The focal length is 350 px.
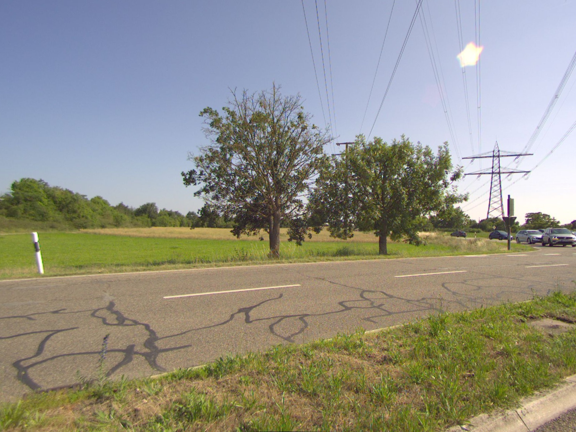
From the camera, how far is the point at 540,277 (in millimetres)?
9319

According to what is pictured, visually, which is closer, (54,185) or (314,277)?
(314,277)

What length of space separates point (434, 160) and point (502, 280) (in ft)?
35.2

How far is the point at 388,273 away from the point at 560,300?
397 cm

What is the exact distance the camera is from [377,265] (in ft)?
36.5

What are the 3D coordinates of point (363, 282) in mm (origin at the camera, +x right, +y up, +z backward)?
(1761, -1478, -8259)

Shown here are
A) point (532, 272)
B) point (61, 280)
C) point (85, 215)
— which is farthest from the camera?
point (85, 215)

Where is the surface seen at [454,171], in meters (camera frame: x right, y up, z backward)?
(7.84, 2.03, -16.65)

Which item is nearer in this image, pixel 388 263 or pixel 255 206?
pixel 388 263

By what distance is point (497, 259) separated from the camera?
13589 mm

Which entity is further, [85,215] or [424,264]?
[85,215]

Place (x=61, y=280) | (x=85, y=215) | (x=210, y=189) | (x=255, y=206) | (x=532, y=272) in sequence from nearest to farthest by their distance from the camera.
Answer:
(x=61, y=280), (x=532, y=272), (x=255, y=206), (x=210, y=189), (x=85, y=215)

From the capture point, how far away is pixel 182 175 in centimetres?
1554

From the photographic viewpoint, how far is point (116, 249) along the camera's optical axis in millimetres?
24582

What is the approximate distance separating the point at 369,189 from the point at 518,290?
1067 centimetres

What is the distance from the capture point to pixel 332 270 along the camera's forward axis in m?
9.88

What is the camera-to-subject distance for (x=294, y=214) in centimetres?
1601

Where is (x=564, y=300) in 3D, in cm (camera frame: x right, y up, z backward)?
(459, -134, -586)

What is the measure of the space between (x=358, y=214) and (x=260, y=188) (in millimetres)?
4481

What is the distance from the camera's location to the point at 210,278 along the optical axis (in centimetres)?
838

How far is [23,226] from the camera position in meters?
54.9

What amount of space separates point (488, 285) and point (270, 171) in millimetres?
8849

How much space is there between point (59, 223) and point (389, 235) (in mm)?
65990
